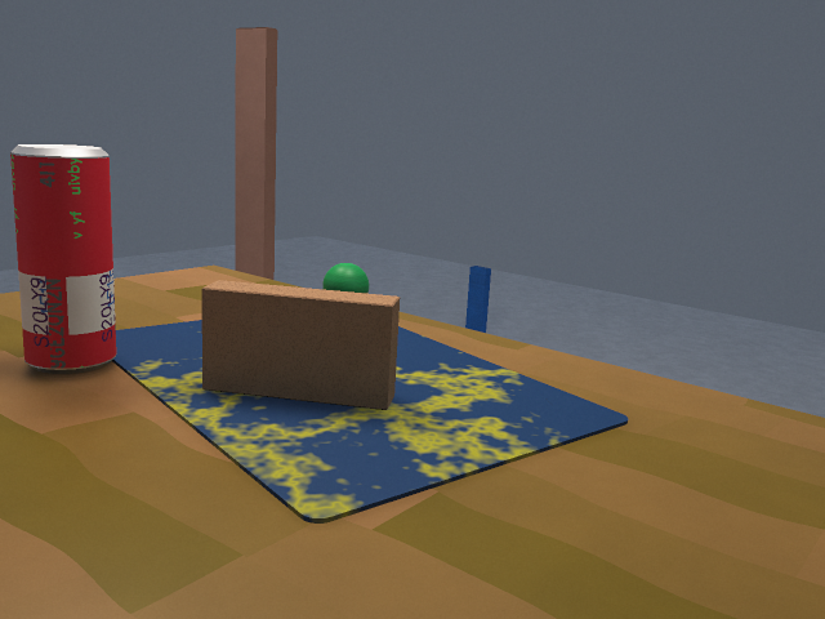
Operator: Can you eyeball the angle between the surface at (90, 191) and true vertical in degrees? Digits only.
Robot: 0
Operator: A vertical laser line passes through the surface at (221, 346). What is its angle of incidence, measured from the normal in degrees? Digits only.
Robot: 90
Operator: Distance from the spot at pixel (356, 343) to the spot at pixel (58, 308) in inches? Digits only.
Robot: 7.0
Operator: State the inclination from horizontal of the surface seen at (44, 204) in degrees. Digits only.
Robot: 90
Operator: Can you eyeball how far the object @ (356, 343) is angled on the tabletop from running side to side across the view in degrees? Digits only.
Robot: 9
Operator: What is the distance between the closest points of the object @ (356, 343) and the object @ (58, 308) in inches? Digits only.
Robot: 2.8
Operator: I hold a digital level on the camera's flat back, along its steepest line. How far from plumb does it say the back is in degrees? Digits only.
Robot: 14
